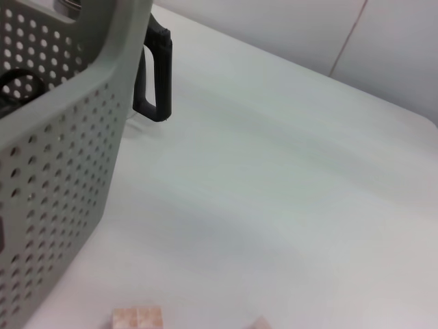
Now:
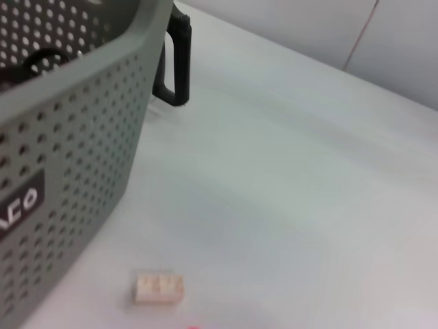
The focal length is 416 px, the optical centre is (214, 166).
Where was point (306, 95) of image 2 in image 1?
[291, 105]
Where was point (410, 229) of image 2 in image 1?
[396, 246]
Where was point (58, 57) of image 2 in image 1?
[30, 77]
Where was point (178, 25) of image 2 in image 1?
[158, 40]
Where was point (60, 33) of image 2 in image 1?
[32, 53]
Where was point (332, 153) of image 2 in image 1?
[317, 166]
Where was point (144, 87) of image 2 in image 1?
[118, 113]
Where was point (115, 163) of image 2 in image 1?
[88, 193]
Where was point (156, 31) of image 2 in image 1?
[128, 58]
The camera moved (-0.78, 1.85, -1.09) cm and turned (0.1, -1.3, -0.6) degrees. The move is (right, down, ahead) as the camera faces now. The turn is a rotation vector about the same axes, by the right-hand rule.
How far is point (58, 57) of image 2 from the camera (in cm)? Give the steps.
Match in image 1: (30, 77)
Lens distortion: small
Without the rotation = (30, 77) rotated by (-0.1, 1.3, 0.6) degrees = (42, 77)
Shift in y = 77 − 57 = 20 px
Pixels from centre = 77 − 166 = -89 px
Depth = (focal length × move down − pixels from centre × move ahead) ÷ shift = (416 × 1.85 − (-89) × (-1.09)) ÷ 20 = (769.6 − 97.01) ÷ 20 = 672.59 ÷ 20 = 33.6 cm
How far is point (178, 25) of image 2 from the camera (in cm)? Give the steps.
Match in image 1: (158, 40)
Lens distortion: small
Without the rotation = (158, 40) rotated by (-0.1, 1.3, 0.6) degrees = (169, 41)
Shift in y = 41 − 25 = 16 px
Pixels from centre = 41 − 166 = -125 px
Depth = (focal length × move down − pixels from centre × move ahead) ÷ shift = (416 × 1.85 − (-125) × (-1.09)) ÷ 16 = (769.6 − 136.25) ÷ 16 = 633.35 ÷ 16 = 39.6 cm
